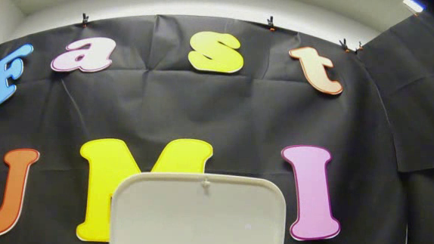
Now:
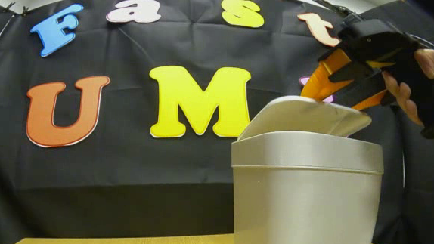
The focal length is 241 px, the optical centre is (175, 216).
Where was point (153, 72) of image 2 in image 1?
[85, 148]
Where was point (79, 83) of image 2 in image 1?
[8, 156]
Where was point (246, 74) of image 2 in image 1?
[207, 148]
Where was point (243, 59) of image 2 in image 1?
[207, 123]
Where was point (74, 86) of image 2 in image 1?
[3, 160]
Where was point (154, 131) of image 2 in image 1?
[80, 232]
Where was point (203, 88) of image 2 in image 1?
[144, 172]
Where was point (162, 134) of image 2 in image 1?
[89, 237]
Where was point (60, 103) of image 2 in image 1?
out of view
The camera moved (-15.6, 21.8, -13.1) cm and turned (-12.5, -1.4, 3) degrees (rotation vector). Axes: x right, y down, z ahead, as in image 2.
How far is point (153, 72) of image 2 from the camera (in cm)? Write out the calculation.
Same point in image 1: (85, 148)
Lens distortion: too large to triangulate
Estimated depth: about 64.3 cm
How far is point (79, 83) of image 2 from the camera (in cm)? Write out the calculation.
Same point in image 1: (8, 156)
Lens distortion: too large to triangulate
Estimated depth: about 63.3 cm
